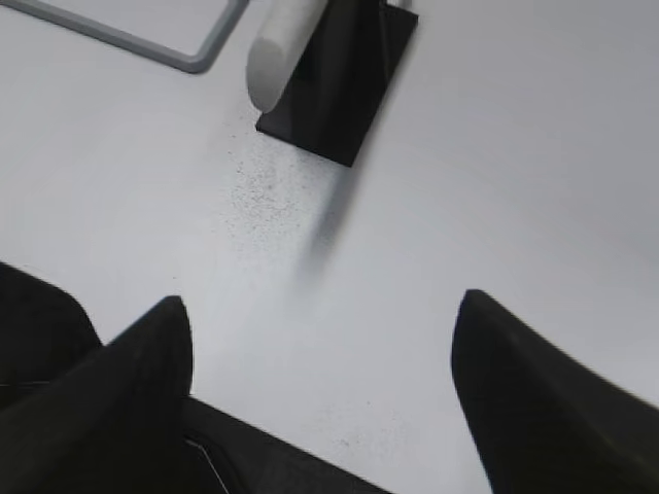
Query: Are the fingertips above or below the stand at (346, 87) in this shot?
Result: In the shot, the fingertips are below the stand at (346, 87).
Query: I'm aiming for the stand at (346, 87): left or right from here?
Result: Aligning the TCP with the stand at (346, 87) requires a shift to the right.
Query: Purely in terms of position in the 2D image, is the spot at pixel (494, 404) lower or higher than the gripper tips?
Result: In the 2D image, the spot at pixel (494, 404) appears lower than the gripper tips.
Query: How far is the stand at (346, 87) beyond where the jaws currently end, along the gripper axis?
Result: The axial distance from the jaws to the stand at (346, 87) is 29.1cm.
